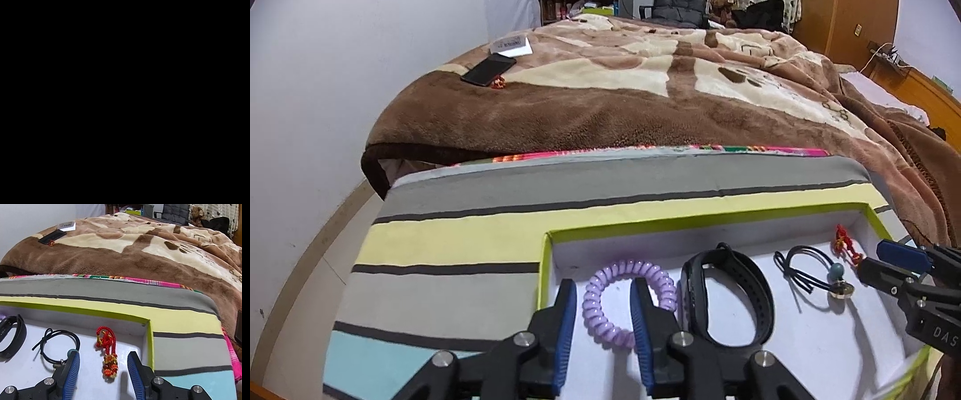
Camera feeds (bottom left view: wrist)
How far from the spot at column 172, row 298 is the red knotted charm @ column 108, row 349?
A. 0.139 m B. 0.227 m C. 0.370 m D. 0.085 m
A. 0.139 m
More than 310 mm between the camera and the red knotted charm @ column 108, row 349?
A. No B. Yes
A. No
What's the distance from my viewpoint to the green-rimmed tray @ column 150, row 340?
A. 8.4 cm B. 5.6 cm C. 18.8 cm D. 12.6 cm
D. 12.6 cm
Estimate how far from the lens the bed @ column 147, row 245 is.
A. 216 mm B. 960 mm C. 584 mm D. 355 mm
C. 584 mm
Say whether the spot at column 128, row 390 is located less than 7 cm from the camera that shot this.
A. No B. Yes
A. No
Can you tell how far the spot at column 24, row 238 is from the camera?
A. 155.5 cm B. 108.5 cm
B. 108.5 cm
